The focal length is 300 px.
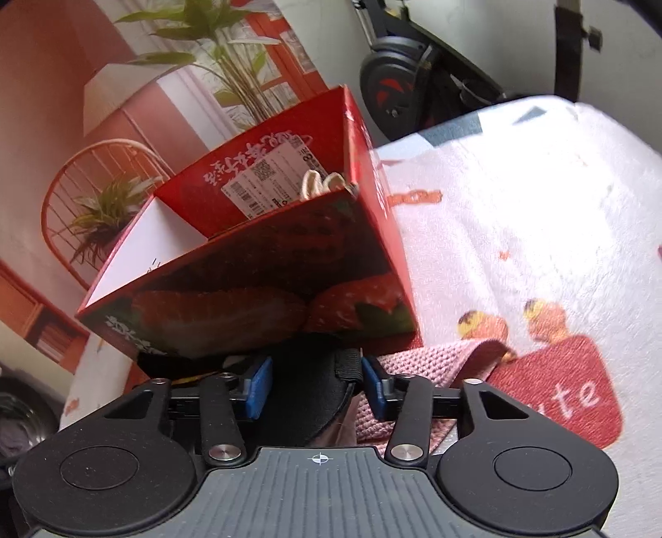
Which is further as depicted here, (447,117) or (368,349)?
(447,117)

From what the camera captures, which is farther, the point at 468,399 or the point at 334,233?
the point at 334,233

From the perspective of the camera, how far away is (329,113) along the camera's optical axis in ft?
0.983

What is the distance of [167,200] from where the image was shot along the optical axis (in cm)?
39.9

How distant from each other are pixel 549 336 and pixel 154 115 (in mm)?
852

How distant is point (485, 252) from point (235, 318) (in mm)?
203

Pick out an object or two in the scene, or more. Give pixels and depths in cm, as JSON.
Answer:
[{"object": "pink knitted cloth", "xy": [435, 364], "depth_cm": 16.7}]

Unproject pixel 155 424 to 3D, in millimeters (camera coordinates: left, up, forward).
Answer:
(39, -33, 63)

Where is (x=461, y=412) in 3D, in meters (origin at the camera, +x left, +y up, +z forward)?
(-0.042, -0.035, 0.077)

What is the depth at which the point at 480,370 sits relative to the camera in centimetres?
16.9

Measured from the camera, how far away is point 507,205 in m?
0.240

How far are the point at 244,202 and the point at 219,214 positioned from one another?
0.048 metres

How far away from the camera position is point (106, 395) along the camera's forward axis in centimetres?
37.0

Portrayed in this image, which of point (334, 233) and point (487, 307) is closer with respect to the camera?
point (334, 233)

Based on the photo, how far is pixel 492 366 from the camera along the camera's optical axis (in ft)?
0.551

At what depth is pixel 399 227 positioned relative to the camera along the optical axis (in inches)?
11.53

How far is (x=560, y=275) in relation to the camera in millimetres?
177

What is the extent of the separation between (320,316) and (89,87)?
0.800m
